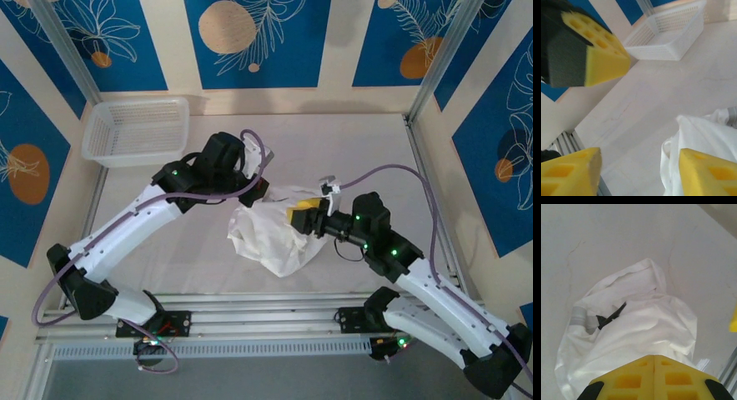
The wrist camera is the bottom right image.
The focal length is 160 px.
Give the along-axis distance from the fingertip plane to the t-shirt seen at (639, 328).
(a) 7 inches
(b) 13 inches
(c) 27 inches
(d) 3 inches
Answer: a
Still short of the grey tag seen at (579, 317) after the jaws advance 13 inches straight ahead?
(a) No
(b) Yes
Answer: a
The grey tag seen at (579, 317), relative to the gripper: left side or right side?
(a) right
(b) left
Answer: b
